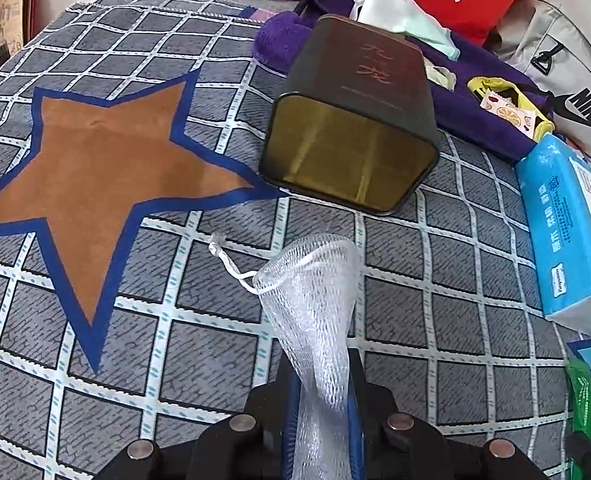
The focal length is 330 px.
the surface at (378, 415) or the surface at (130, 235) in front: the surface at (378, 415)
the surface at (382, 174) rearward offset from the surface at (96, 295): 3.6 cm
camera range to the surface at (42, 358): 10.6 cm
camera depth of the surface at (585, 290): 15.2 cm
the surface at (170, 207) camera range: 15.6 cm
distance from the surface at (96, 295) to the surface at (170, 207): 5.6 cm
